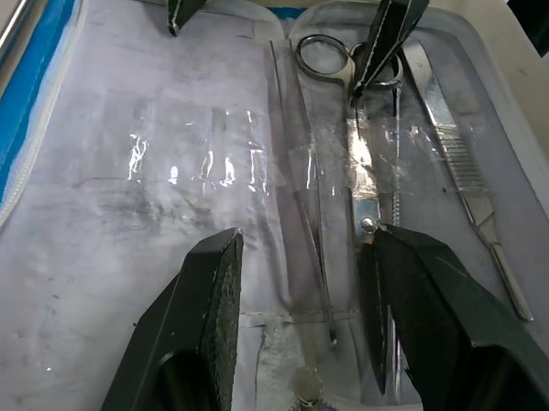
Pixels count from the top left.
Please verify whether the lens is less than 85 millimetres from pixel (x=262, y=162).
no
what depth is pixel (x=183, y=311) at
Its depth is about 63 millimetres.
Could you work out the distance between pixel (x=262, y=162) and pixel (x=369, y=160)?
Around 36 millimetres, point to point.
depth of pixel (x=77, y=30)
Its depth is about 140 millimetres.
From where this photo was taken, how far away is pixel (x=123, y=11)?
Its depth is about 146 millimetres.
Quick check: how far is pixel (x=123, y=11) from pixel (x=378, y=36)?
Approximately 103 millimetres.
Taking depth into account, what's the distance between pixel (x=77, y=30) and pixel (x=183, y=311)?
They're about 132 millimetres apart.
